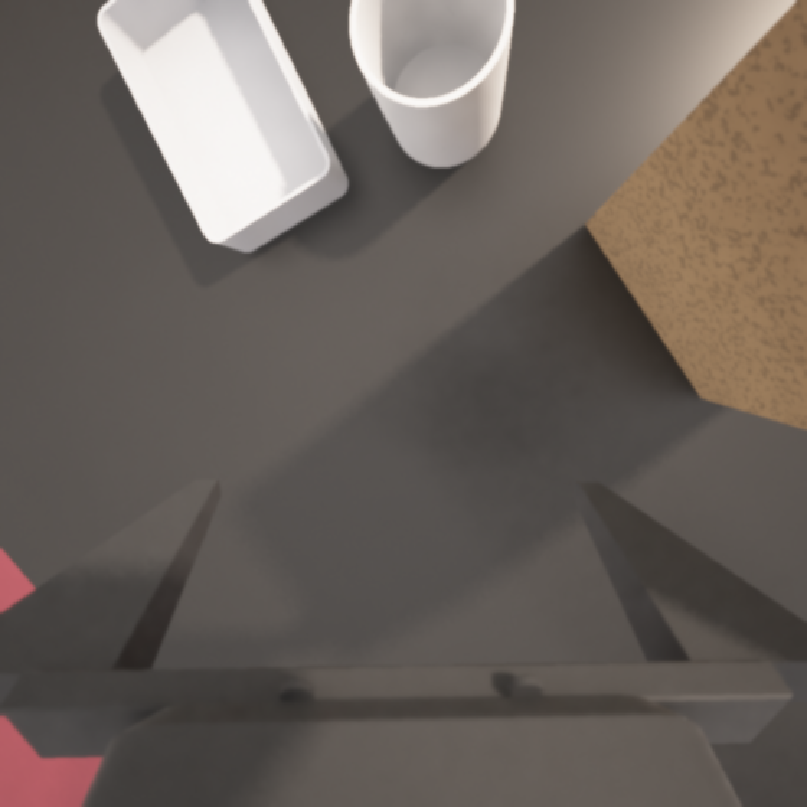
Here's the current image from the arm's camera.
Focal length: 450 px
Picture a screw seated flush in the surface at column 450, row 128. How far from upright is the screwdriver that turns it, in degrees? 89
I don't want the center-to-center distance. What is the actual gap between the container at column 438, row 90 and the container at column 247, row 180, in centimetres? 3.1
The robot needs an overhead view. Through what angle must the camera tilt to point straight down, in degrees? 13
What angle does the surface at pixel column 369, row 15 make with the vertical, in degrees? 1
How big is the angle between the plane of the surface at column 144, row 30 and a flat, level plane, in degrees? 90
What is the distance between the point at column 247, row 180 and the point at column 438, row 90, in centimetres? 11.3
